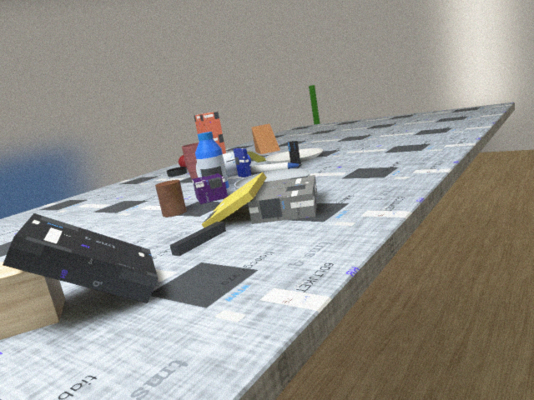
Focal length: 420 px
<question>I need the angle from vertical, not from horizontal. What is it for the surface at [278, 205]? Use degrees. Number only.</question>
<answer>0</answer>
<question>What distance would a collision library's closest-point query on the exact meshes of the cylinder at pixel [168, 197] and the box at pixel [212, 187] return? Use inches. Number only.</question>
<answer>1.3</answer>
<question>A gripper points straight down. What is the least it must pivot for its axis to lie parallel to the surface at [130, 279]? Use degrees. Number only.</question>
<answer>0</answer>
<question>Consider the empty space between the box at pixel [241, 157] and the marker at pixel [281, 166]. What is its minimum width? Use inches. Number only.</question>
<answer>0.5</answer>
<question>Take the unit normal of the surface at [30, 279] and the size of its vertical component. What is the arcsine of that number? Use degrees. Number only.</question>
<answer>0</answer>
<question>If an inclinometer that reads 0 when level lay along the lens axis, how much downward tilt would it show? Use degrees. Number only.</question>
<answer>14</answer>
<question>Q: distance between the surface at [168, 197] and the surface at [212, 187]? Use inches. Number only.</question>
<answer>3.6</answer>
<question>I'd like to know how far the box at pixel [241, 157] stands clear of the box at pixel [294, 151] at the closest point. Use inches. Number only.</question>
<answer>3.9</answer>
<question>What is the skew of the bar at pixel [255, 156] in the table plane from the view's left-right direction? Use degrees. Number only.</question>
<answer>77</answer>
